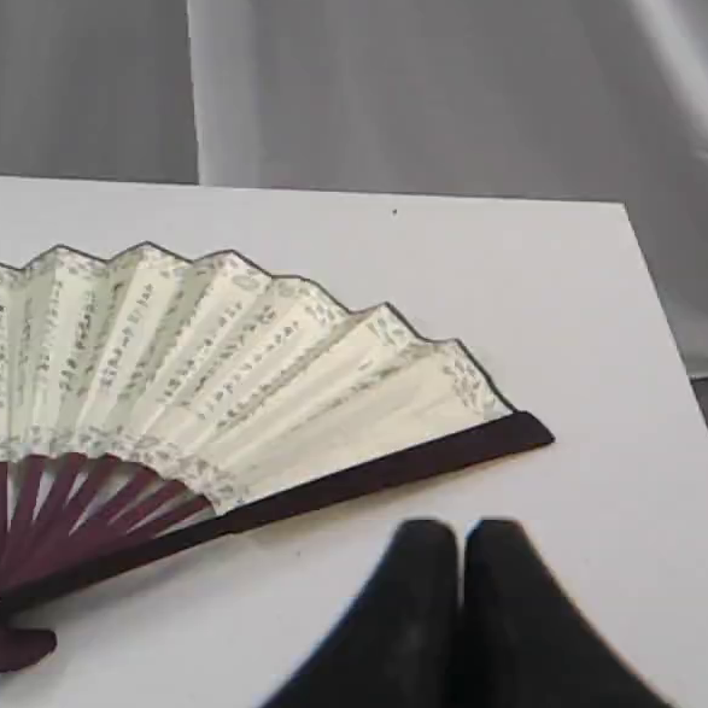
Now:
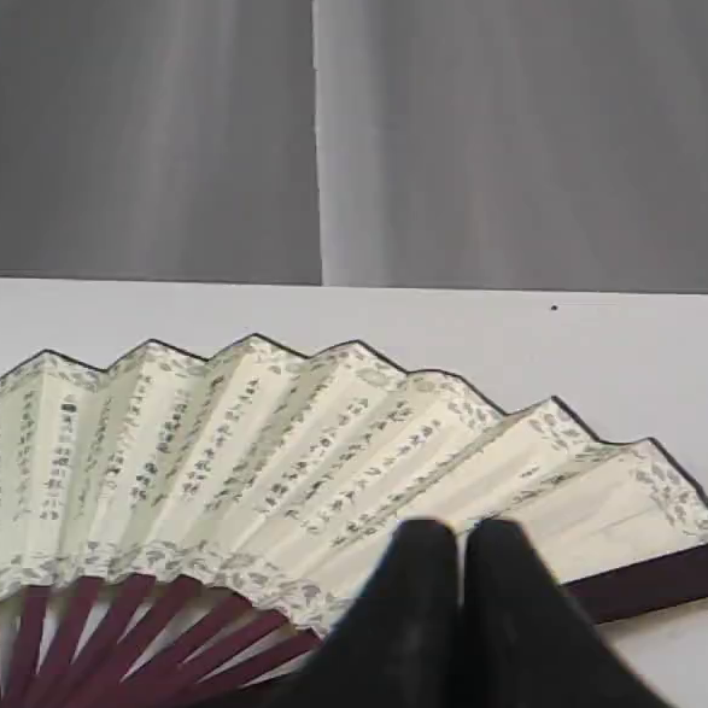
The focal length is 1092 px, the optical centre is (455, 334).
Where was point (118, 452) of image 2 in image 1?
[45, 351]
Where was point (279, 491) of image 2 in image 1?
[174, 385]
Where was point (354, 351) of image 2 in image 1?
[229, 260]
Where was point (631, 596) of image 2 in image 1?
[429, 464]
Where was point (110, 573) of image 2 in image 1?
[51, 452]
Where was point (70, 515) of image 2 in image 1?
[13, 403]
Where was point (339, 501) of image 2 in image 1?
[220, 392]
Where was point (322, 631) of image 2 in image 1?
[213, 498]
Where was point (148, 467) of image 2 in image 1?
[70, 362]
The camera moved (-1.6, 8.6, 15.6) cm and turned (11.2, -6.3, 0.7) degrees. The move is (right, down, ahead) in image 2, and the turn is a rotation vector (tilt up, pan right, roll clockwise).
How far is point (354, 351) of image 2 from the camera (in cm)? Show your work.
Same point in image 1: (229, 260)
Lens distortion: small
With the camera's turn undone = (229, 260) rotated by (-11.2, 6.3, -0.7) degrees = (352, 476)
Parallax in y = 476 - 351 = 125 px
Pixels from centre = 476 - 334 = 142 px
Depth = (focal length * move down - pixels from centre * move ahead) / parallax = (1092 * 8.6 - 142 * 15.6) / 125 = (9391.2 - 2215.2) / 125 = 7176 / 125 = 57.4 cm
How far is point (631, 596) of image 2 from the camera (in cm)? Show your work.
Same point in image 1: (429, 464)
Lens distortion: small
With the camera's turn undone = (429, 464) rotated by (-11.2, 6.3, -0.7) degrees = (554, 689)
Parallax in y = 689 - 596 = 93 px
Pixels from centre = 689 - 334 = 355 px
Depth = (focal length * move down - pixels from centre * move ahead) / parallax = (1092 * 8.6 - 355 * 15.6) / 93 = (9391.2 - 5538) / 93 = 3853.2 / 93 = 41.4 cm
